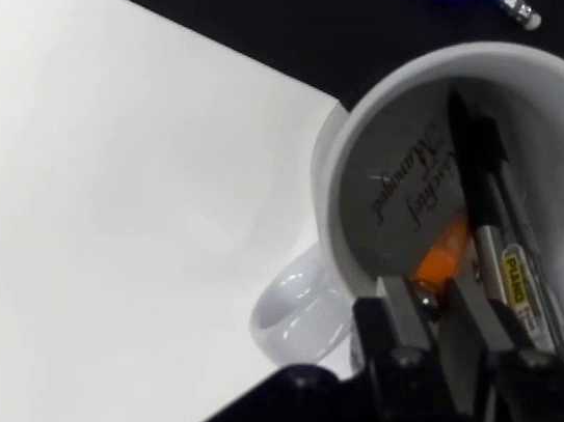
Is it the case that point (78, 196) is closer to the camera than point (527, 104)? No.
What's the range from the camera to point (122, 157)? 29.0 cm.
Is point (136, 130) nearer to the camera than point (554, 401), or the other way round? Point (554, 401).
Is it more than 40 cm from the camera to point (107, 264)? No.
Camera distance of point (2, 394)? 30.3 cm.
